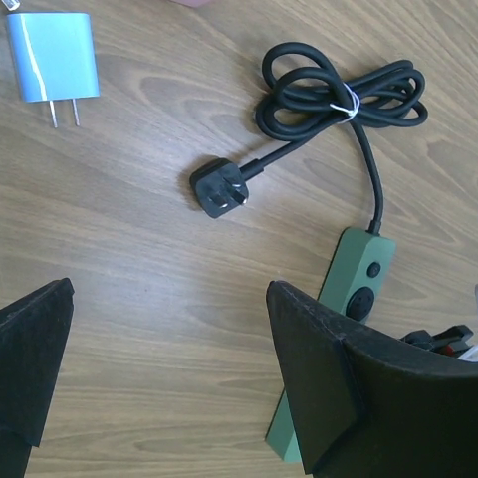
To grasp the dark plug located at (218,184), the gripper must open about 36 millimetres.
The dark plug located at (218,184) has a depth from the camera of 274 millimetres.
